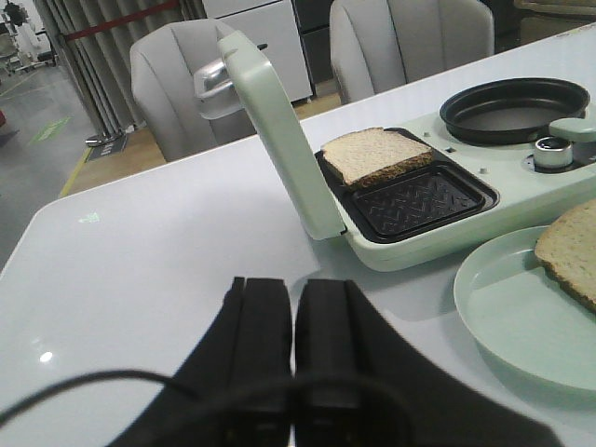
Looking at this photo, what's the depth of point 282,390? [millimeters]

73 millimeters

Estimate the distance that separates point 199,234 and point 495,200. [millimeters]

387 millimeters

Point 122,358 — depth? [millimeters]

462 millimeters

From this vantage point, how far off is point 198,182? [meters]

0.789 meters

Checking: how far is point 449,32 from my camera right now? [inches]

52.8 inches

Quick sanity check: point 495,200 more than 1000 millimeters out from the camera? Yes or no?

No

